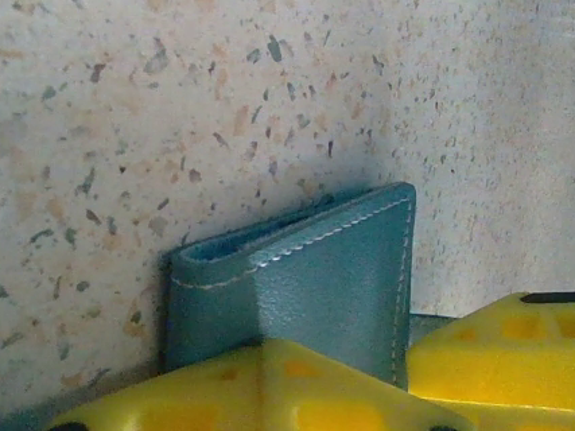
**Question:** Tell me the distance from the viewpoint to the spot at (511, 97). I need it in centimetres. Leave out the unit.
**Answer:** 22.5

**Question:** Looking at this photo, what's the depth of the spot at (140, 22), in centimetres? Leave out the unit.
**Answer:** 6.8

**Question:** How far does the spot at (511, 97) sit from the spot at (174, 41), in centimetres? Leave out the unit.
**Answer:** 19.0

